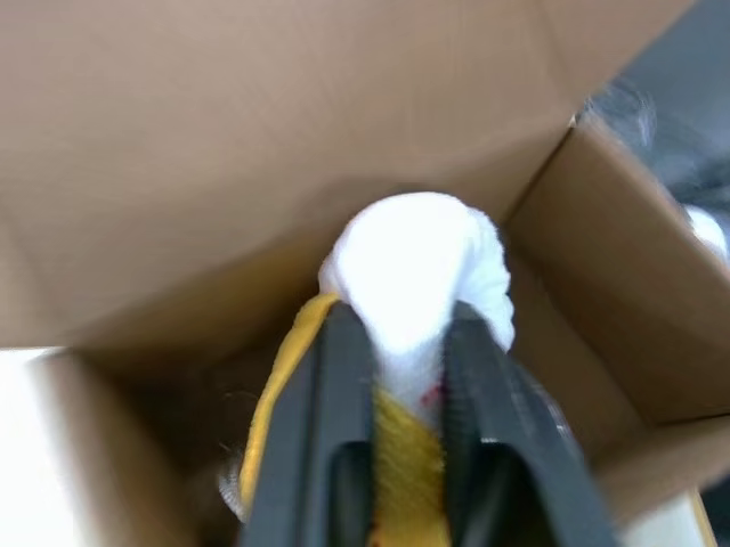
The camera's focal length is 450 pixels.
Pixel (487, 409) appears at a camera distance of 61 mm.
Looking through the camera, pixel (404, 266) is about 84 mm away.
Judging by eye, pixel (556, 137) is 149 mm from the camera.
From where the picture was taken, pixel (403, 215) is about 91 mm away.
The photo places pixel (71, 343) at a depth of 95 mm.
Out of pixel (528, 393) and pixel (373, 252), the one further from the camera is pixel (373, 252).
